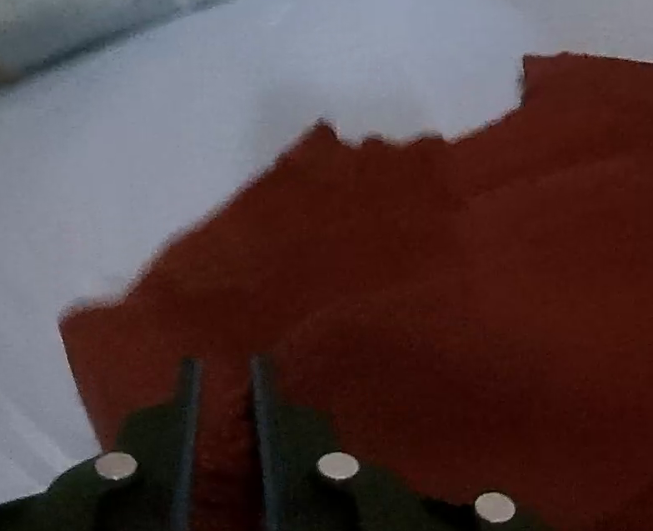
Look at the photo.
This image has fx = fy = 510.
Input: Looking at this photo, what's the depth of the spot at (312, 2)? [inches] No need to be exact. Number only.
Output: 16
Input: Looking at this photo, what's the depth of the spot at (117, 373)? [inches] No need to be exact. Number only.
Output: 7
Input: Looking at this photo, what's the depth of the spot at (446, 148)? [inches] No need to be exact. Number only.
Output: 10
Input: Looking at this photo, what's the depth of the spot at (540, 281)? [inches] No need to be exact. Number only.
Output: 7
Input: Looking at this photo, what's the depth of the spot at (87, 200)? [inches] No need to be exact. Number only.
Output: 11
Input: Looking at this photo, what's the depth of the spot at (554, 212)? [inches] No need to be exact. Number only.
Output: 8
